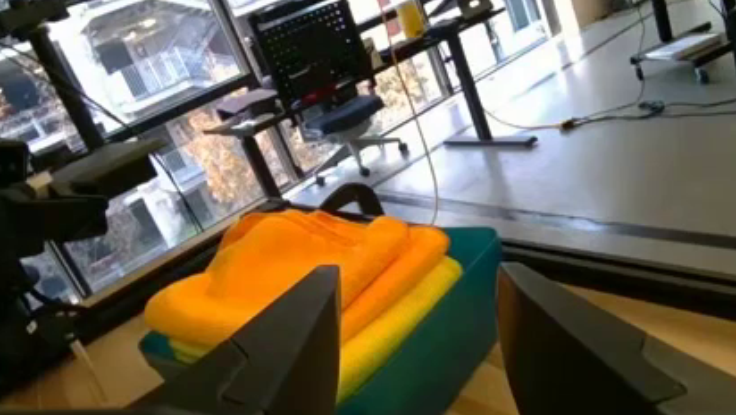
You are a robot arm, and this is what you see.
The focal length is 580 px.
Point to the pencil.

There isn't a pencil in this view.

Give the pixel coordinates of an office chair.

(356, 117)

